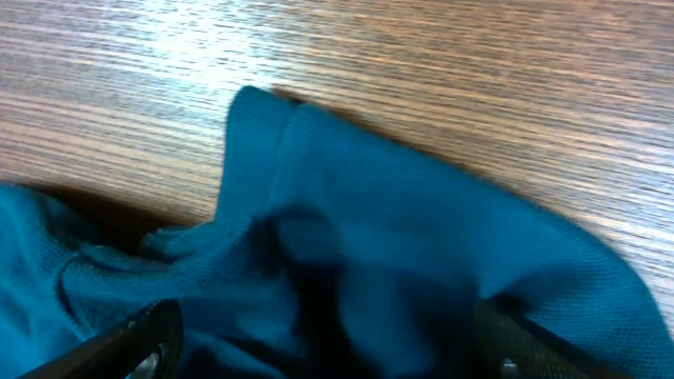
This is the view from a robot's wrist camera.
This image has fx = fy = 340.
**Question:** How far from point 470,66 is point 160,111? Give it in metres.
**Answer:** Approximately 0.099 metres.

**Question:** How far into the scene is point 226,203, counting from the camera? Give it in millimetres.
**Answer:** Close to 112 millimetres.

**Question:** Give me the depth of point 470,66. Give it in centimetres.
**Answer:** Maybe 8.7 centimetres.

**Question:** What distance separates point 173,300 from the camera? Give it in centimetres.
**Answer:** Its depth is about 8.9 centimetres.

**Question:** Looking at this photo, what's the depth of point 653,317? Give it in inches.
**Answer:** About 3.3 inches.

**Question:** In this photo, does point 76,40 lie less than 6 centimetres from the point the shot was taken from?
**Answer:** No

